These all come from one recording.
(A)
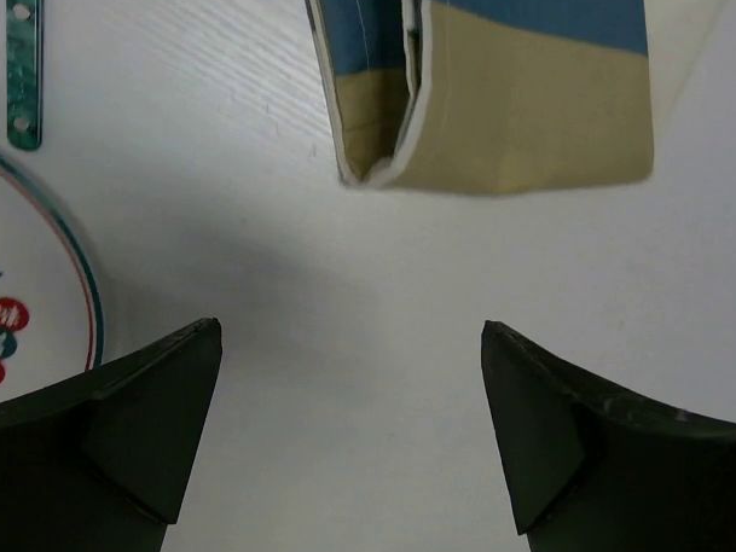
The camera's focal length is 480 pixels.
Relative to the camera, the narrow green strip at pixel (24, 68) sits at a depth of 205 millimeters.
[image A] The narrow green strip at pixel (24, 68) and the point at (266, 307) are 156 millimeters apart.
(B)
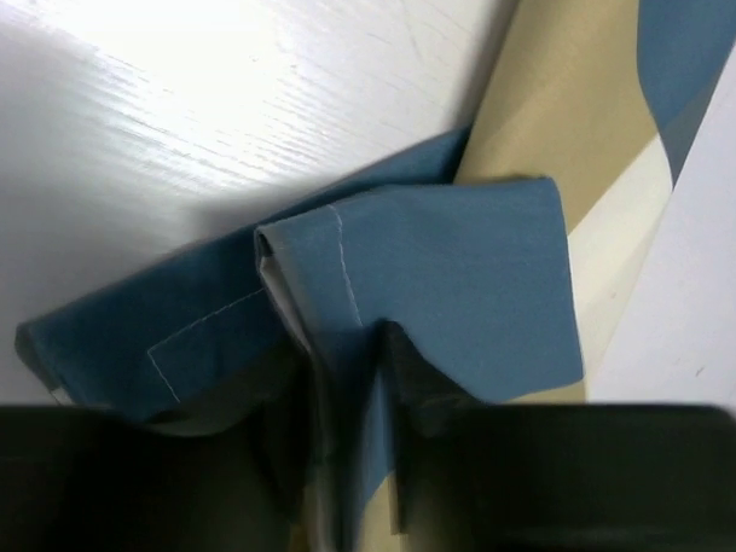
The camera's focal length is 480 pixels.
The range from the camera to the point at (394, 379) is 95 millimeters.
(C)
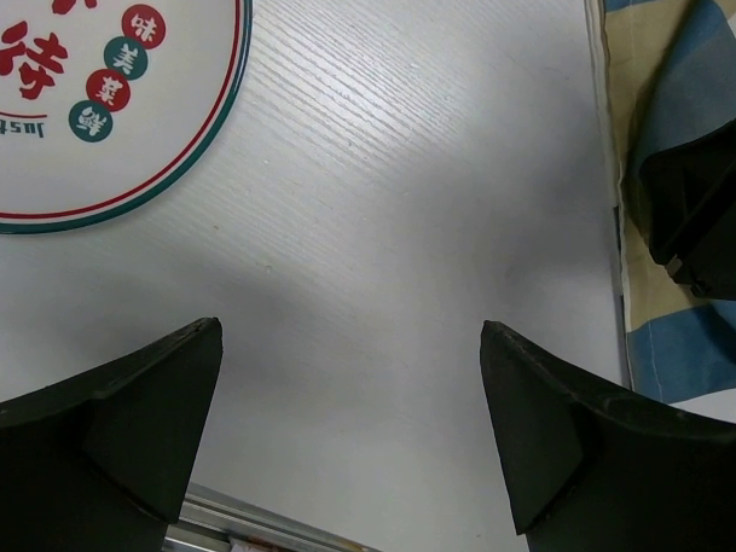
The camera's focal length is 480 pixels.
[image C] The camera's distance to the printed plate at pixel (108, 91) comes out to 218 millimeters.
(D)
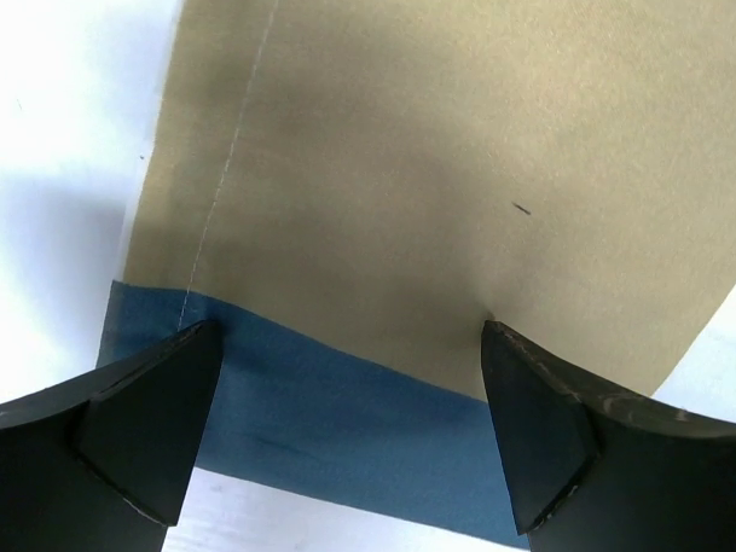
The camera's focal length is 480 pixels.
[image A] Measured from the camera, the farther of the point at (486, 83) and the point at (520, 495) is the point at (486, 83).
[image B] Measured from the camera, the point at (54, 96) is 106 millimeters away.
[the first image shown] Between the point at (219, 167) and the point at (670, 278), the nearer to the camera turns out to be the point at (219, 167).
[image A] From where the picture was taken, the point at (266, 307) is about 268 millimeters away.
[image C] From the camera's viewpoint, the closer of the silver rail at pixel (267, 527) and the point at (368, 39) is the point at (368, 39).
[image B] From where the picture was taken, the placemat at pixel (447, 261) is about 143 millimeters away.
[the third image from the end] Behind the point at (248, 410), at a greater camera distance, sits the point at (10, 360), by 38 millimeters.
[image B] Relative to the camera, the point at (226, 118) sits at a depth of 127 millimeters.
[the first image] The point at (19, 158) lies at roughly 217 millimeters from the camera.
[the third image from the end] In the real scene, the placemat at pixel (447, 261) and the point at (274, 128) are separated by 64 millimeters, point to point.
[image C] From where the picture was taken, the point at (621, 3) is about 262 millimeters away.
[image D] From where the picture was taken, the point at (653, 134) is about 128 millimeters away.
